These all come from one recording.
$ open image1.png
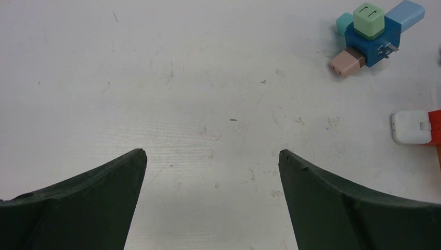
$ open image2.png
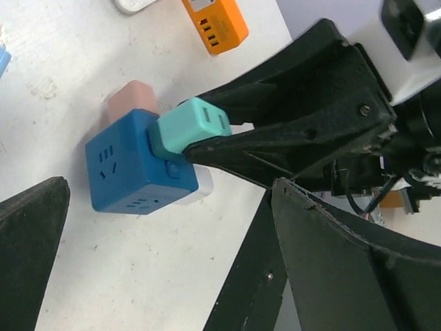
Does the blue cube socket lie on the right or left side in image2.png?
left
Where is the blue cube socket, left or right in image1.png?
right
